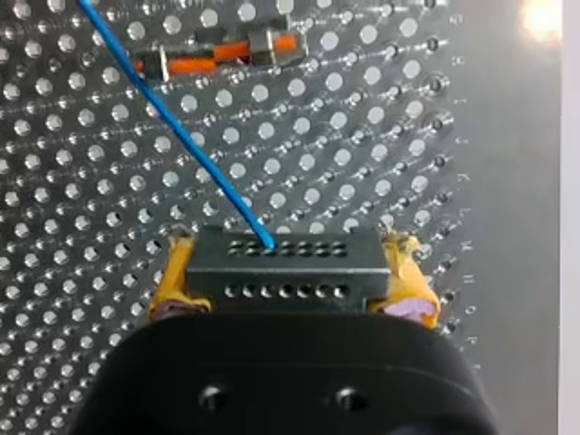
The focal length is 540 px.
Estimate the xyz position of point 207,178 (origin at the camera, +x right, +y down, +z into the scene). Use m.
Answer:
(-0.048, -0.023, 0.318)

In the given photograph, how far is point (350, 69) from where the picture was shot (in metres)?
0.30

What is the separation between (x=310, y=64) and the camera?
30.1 centimetres

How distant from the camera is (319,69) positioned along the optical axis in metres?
0.30

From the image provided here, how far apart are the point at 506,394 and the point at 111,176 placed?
28.9cm

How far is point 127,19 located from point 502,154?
0.720ft

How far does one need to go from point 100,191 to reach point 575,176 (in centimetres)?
28.0

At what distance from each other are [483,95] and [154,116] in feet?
0.60

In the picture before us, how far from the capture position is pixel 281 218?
0.32 metres

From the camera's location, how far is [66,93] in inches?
12.17

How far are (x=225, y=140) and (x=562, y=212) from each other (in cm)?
20.5

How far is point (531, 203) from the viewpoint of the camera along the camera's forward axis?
32.2cm

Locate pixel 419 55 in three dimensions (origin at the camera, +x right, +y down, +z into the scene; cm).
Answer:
(7.1, -8.9, 30.2)

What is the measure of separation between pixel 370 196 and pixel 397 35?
0.09 metres

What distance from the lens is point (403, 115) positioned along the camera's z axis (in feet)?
1.00

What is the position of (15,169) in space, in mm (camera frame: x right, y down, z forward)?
(-163, -28, 326)

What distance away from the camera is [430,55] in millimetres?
302

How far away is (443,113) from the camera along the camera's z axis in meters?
0.31
